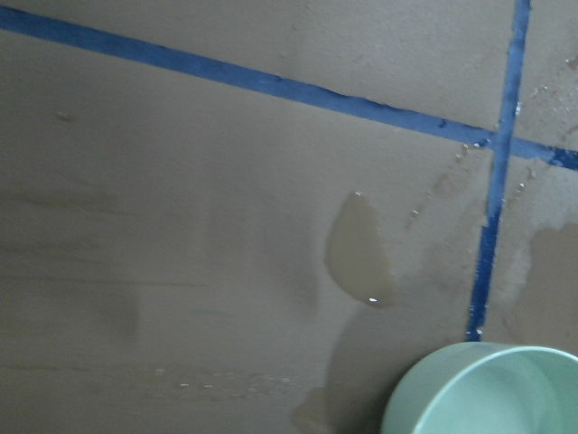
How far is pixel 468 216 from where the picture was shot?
0.224 meters

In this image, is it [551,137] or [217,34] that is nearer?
[217,34]

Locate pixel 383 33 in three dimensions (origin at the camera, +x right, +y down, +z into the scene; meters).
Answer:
(0.047, -0.094, 0.212)

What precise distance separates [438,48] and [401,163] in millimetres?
64

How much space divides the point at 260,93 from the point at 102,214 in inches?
3.58

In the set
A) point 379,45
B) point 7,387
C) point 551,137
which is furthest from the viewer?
point 551,137

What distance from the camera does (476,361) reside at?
178 mm

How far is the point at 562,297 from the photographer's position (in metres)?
0.238

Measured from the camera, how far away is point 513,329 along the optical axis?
23.2cm

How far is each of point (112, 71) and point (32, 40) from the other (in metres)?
0.034

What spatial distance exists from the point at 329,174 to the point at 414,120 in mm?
54

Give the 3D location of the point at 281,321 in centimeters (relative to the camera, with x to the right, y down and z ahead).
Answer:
(-0.4, 4.9, 20.4)

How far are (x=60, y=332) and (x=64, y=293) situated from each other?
1.7cm

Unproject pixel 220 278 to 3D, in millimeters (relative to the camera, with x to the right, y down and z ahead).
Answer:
(-32, 28, 198)

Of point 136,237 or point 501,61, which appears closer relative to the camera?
point 136,237

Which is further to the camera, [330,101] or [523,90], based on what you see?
[523,90]

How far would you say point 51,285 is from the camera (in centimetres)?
18.2

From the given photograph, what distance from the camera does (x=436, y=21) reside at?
21.8 cm

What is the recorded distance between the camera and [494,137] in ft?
0.744

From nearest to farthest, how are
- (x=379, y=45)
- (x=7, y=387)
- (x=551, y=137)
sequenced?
1. (x=7, y=387)
2. (x=379, y=45)
3. (x=551, y=137)

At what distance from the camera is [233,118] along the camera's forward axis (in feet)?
0.647

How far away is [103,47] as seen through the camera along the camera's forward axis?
184 millimetres

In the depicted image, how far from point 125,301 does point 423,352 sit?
0.150m
